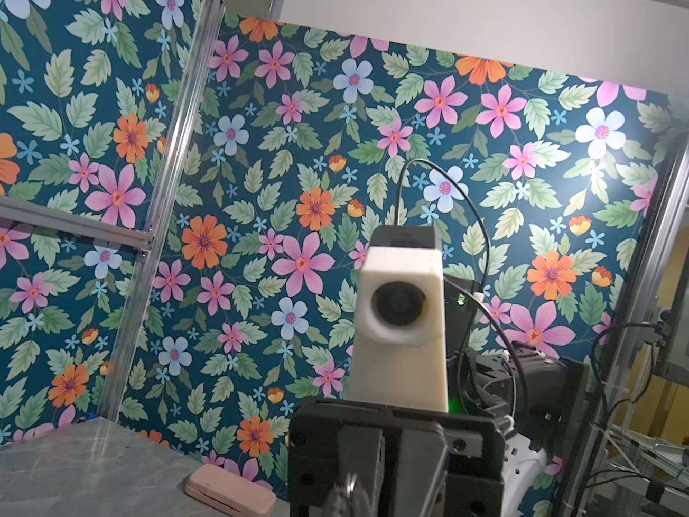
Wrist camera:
[request] Okay, and how long is the pink case at x=220, y=488? Roughly is fine. Say it as you would aloud.
[reply] Seventeen centimetres.
[request] Give me the range from the camera to the pink case at x=220, y=488. Roughly is fine. Say it as you would aloud.
[reply] Sixty-six centimetres.
